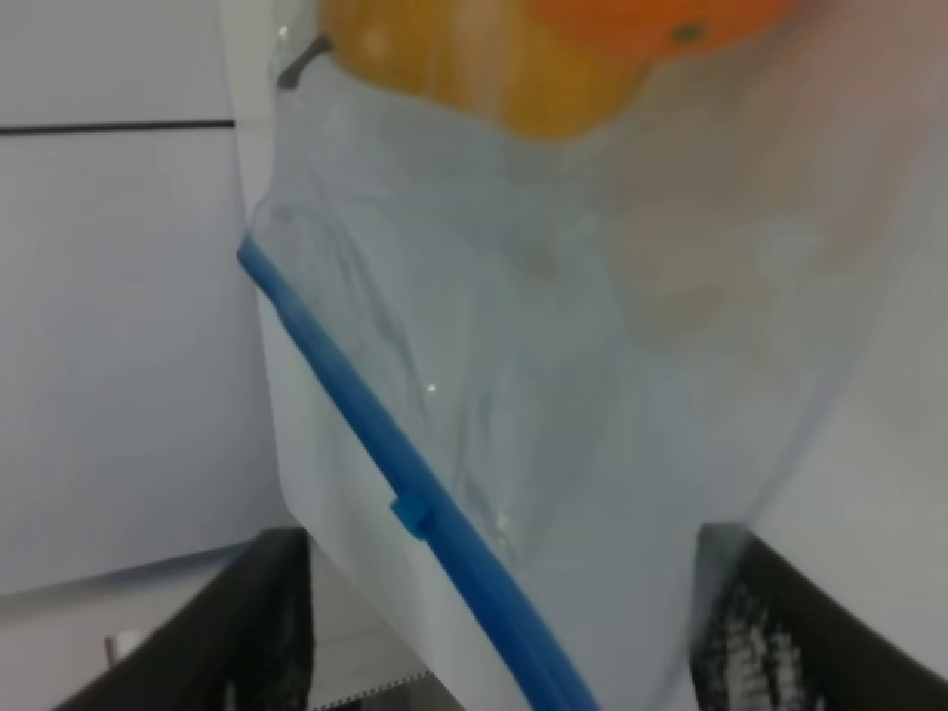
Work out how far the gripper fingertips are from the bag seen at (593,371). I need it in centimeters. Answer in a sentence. It's 16.8 centimetres.
